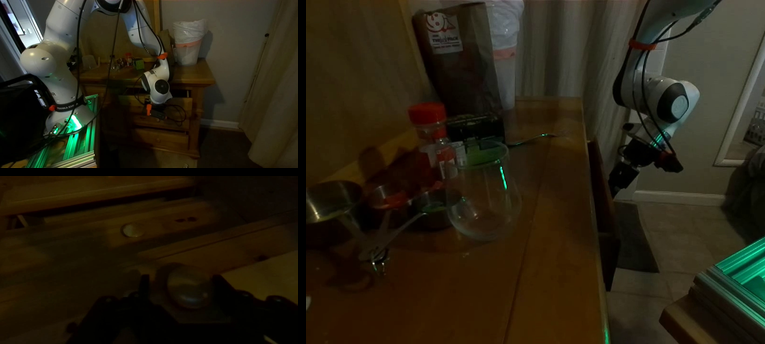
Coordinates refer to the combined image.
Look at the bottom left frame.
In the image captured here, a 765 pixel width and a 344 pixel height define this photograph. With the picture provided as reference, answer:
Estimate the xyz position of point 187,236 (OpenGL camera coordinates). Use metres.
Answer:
(0.083, 0.055, -0.376)

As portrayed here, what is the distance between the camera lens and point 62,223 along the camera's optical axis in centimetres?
38.9

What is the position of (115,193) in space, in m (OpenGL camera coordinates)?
(-0.089, 0.175, -0.440)

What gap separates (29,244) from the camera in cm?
34.4

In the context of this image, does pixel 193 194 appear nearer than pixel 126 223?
No

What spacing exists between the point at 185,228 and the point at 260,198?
1.001 ft

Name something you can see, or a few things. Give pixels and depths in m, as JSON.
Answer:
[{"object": "round knob", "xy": [133, 230], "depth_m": 0.364}]

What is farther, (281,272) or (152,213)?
(152,213)

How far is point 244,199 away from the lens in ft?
1.68

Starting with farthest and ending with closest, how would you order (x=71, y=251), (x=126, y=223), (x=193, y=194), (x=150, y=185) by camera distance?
(x=193, y=194), (x=150, y=185), (x=126, y=223), (x=71, y=251)

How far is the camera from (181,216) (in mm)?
422

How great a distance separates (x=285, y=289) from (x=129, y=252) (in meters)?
0.24

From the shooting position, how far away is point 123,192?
0.45m

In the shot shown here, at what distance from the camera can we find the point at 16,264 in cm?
30.8

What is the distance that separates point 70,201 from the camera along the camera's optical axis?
413mm

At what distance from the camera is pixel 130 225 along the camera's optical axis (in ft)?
1.22

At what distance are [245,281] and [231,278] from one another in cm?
1.4

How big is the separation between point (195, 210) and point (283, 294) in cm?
32.5
